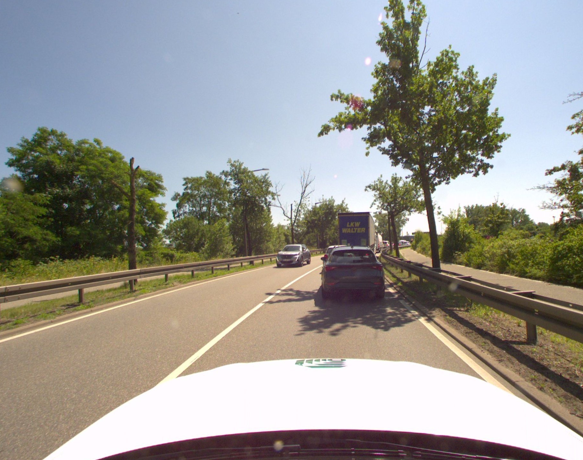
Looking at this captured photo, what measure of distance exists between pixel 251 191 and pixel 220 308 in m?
15.5

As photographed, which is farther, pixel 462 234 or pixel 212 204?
pixel 212 204

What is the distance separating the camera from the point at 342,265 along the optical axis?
784 cm

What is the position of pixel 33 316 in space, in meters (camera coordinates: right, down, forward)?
(-5.39, 1.82, 6.99)

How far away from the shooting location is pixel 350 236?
25.0m

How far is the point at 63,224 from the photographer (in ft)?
83.9

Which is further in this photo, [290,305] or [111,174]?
[111,174]

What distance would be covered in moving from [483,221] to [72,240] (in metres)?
30.9

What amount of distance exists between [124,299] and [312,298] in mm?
5234

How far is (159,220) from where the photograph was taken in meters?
29.3

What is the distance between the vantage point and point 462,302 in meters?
6.20

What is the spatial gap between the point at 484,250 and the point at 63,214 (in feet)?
92.6

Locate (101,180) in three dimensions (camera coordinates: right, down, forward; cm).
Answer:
(-1631, -415, 2870)

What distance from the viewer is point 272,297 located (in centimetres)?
891

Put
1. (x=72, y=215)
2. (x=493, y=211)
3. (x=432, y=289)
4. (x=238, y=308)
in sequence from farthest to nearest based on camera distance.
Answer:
1. (x=72, y=215)
2. (x=493, y=211)
3. (x=432, y=289)
4. (x=238, y=308)

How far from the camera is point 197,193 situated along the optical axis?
172 ft

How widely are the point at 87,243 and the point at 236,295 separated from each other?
2432cm

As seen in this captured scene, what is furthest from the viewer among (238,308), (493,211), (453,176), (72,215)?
(72,215)

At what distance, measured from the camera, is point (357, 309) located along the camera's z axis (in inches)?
278

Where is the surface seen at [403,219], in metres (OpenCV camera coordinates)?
(11.86, -1.09, 31.68)

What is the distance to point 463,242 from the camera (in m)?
18.0

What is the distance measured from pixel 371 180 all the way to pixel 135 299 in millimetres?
14841

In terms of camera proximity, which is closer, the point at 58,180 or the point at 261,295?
the point at 261,295
